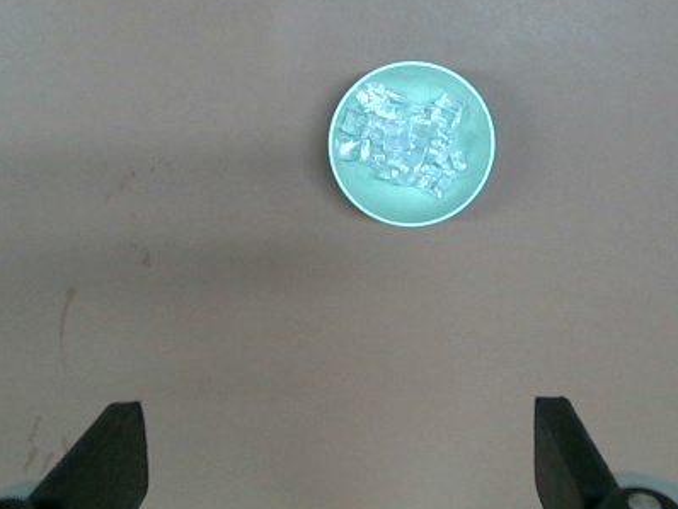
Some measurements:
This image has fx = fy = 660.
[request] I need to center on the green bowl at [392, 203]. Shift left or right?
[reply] right
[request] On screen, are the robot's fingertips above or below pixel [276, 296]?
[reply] below
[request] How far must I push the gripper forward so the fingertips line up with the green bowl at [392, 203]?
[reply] 40.4 centimetres
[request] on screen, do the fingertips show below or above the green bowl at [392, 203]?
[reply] below
